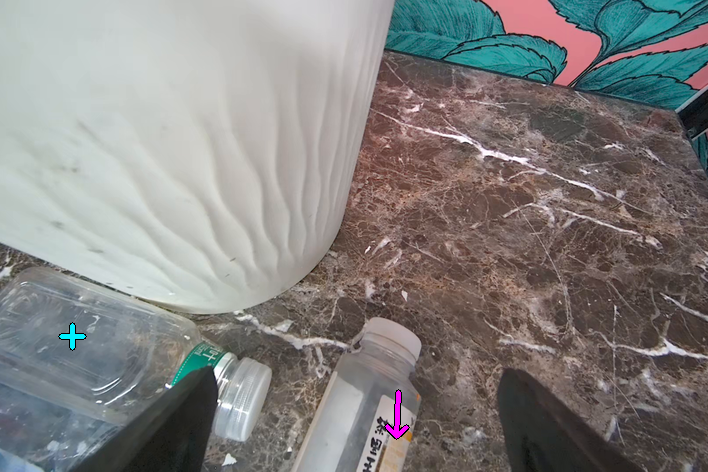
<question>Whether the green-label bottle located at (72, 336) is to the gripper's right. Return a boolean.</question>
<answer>false</answer>
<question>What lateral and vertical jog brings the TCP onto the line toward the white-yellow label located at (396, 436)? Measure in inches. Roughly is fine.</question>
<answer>right 1 inch / down 3 inches</answer>
